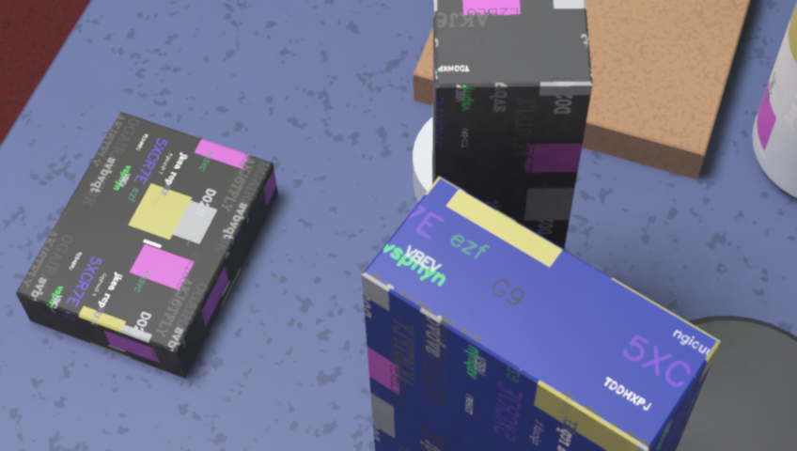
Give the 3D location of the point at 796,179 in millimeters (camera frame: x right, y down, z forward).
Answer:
(160, -18, 609)

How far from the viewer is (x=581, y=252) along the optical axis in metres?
0.61

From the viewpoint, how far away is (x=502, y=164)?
46.4 centimetres

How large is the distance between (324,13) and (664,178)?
16.7cm

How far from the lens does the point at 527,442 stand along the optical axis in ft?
1.44

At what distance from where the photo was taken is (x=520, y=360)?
40.3 cm

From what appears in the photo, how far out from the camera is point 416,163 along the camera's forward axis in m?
0.61

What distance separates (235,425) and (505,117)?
0.654 ft

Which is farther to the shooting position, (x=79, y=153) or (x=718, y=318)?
(x=79, y=153)

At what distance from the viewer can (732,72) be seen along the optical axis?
2.153 feet

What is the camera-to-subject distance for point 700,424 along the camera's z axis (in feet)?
1.77

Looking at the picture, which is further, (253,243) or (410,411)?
(253,243)

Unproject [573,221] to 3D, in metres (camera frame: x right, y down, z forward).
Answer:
(0.072, -0.002, 0.622)

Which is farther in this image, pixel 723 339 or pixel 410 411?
pixel 723 339

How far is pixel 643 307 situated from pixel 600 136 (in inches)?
8.86

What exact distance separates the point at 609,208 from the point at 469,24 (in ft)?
0.68

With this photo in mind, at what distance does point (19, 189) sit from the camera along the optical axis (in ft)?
2.08
